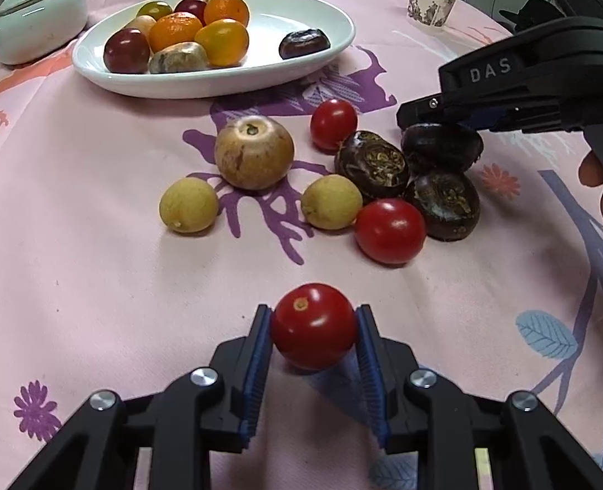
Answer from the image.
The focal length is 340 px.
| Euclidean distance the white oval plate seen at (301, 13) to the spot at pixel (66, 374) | 0.37 m |
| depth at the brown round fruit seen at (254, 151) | 0.15 m |
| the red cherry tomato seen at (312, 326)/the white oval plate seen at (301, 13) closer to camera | the red cherry tomato |
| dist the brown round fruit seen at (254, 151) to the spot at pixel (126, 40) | 0.16 m |
